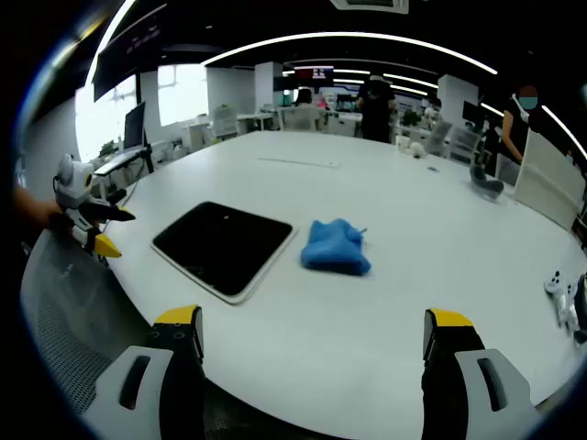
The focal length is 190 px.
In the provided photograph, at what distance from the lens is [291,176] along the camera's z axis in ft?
1.656

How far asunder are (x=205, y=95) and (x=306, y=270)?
6.069 m

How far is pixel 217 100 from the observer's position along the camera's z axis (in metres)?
4.478

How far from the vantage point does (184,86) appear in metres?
3.408

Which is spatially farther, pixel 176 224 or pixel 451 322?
pixel 176 224

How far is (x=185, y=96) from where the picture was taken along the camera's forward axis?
3581 millimetres

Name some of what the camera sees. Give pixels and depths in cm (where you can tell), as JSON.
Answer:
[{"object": "big white table", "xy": [440, 229], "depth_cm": 31.9}, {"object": "cloth", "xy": [336, 247], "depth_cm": 23.8}, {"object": "mirror", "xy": [224, 246]}, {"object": "grey mesh chair", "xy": [69, 312]}]

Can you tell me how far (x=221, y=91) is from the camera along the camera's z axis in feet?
14.574

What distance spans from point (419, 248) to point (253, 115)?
387.5 cm

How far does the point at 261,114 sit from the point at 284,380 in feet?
14.095

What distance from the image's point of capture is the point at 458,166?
79.1 centimetres

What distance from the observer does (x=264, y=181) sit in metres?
0.477

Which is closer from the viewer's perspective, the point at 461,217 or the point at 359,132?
the point at 461,217

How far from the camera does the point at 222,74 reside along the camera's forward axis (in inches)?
164.61

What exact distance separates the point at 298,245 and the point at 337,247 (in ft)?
0.226

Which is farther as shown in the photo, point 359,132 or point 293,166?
point 359,132

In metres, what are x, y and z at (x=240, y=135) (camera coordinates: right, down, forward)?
(-1.297, -1.772, 3.437)

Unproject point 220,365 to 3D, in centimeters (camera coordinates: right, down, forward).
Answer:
(-8.2, 13.8, 13.6)
